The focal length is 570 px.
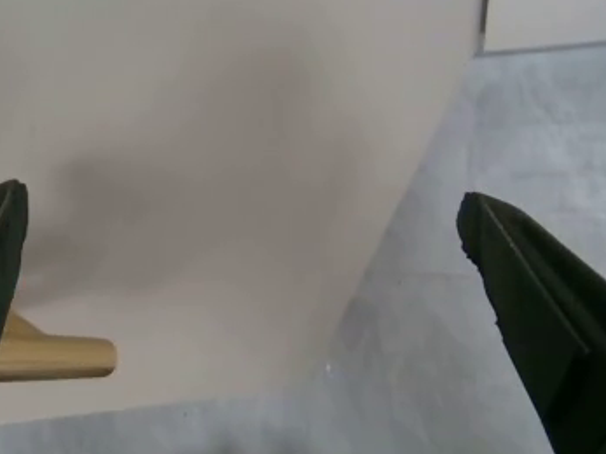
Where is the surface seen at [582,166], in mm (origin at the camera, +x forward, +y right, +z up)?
(691, 304, 67)

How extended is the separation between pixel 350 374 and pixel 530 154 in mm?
330

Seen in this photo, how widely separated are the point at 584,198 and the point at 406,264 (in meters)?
0.20

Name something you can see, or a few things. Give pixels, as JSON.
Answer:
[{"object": "handle", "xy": [42, 358]}]

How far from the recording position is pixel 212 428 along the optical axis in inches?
29.08

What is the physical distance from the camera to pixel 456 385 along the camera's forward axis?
0.68 metres

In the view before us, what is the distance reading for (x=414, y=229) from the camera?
728 millimetres

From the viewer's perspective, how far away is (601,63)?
2.312 ft

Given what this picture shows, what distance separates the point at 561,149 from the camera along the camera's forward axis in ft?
2.30

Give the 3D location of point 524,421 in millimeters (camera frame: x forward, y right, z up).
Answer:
(651, 229, -206)

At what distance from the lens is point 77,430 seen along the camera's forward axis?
2.603 feet

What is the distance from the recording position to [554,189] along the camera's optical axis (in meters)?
0.69

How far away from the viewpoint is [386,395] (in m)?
0.69

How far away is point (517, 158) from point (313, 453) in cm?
42.3

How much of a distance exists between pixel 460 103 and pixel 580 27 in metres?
0.17
